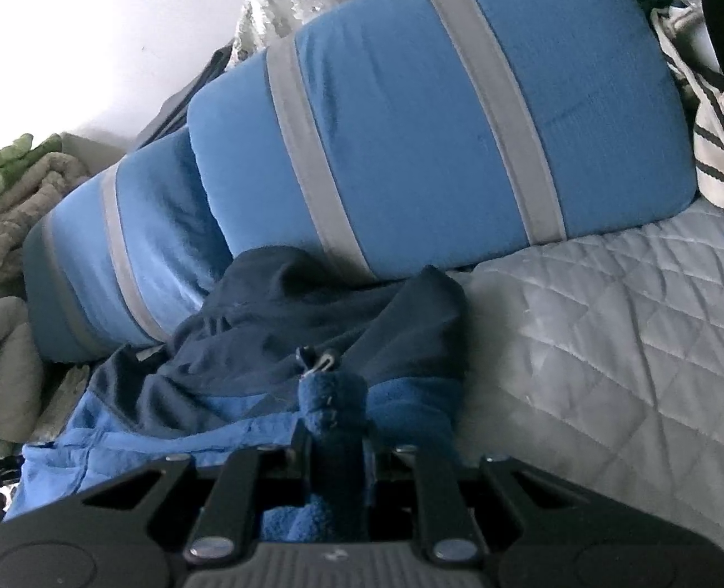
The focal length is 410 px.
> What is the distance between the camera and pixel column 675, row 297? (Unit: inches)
10.0 in
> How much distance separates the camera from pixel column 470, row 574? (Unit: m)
0.047 m
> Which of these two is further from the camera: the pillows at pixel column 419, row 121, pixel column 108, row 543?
the pillows at pixel column 419, row 121
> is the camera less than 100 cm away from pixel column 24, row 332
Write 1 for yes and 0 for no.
1
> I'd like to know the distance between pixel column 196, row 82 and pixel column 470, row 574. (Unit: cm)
70.2 cm
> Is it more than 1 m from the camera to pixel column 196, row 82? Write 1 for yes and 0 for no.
0
